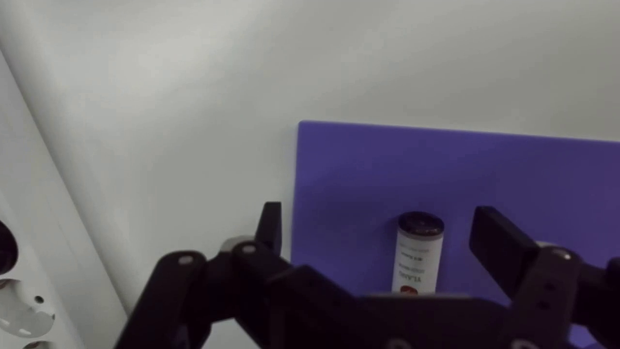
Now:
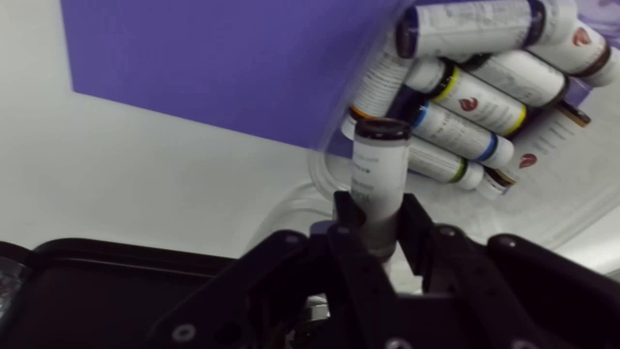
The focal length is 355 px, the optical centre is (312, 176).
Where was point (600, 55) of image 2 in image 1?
out of view
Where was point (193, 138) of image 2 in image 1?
out of view
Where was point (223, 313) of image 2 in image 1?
on the gripper
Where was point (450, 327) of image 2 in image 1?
on the gripper
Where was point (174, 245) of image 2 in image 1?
out of view
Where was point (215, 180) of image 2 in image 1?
out of view
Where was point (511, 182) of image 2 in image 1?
out of view
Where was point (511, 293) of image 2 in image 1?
on the gripper
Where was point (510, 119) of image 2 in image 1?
out of view
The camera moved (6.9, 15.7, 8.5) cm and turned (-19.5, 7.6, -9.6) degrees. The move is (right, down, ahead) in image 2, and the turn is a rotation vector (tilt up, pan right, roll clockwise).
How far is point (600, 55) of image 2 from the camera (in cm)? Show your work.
Match in image 1: out of view, so can't triangulate
Estimated depth: about 19.4 cm
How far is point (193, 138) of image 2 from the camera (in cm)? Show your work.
Match in image 1: out of view, so can't triangulate
Estimated depth: about 26.0 cm
